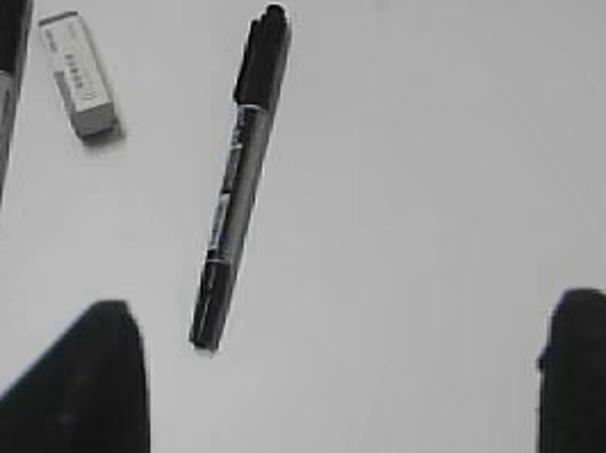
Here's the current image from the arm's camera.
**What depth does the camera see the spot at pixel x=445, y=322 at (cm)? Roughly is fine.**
34 cm

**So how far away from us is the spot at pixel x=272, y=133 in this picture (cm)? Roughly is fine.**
38 cm

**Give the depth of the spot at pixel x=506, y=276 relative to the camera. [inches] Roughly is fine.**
14 in

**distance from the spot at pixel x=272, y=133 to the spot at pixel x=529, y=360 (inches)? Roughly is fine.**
5 in

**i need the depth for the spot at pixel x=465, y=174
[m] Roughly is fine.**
0.37 m

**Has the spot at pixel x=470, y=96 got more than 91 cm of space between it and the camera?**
no

